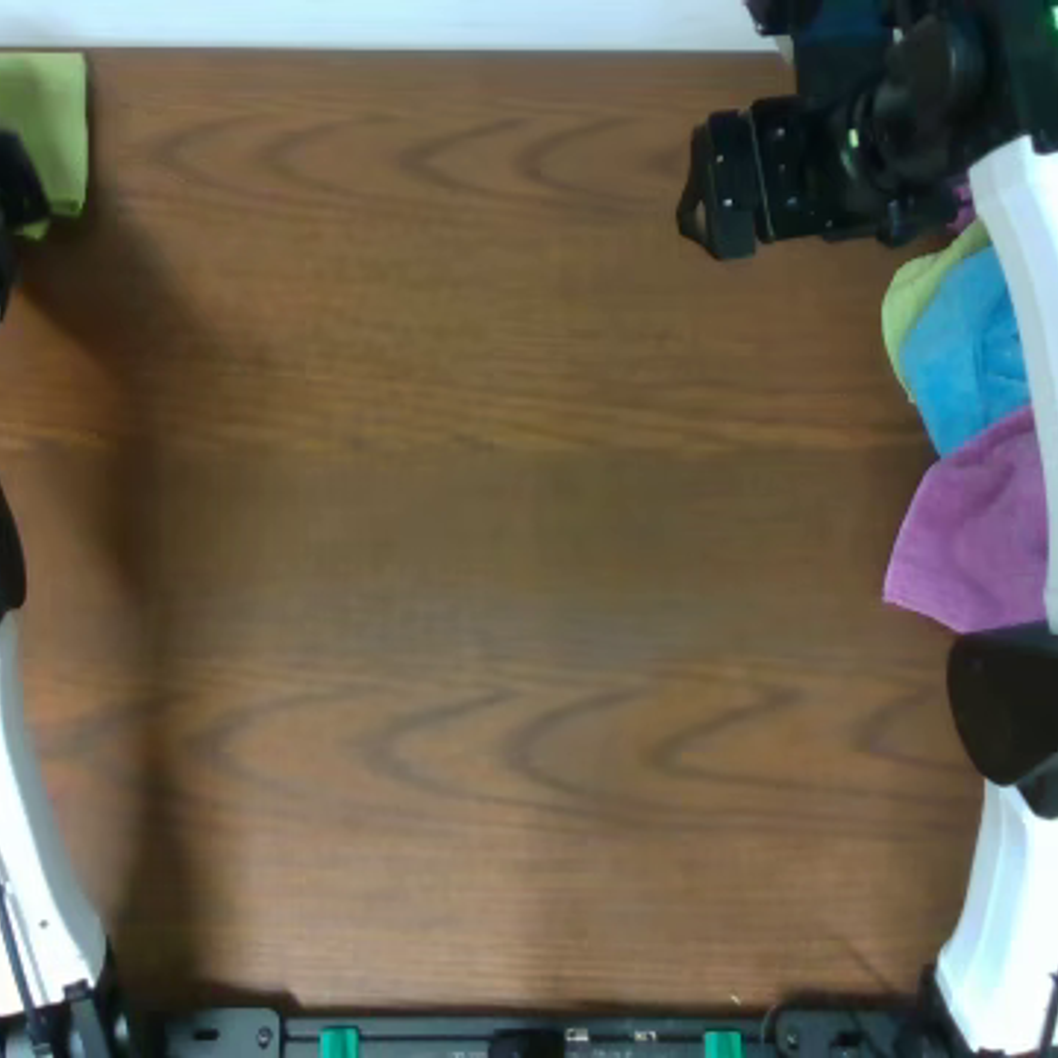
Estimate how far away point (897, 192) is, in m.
0.583
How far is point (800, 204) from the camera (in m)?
0.620
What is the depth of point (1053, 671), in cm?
47.6
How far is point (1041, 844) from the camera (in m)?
0.560
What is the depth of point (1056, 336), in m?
0.474
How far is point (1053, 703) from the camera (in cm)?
48.1
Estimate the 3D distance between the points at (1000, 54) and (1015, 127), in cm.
2.5
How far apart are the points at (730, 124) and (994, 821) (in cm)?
34.1
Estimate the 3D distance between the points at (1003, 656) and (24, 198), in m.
0.744
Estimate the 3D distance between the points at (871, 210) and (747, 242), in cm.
6.0
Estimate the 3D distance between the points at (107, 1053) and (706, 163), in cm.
53.4
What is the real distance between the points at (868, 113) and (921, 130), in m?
0.076
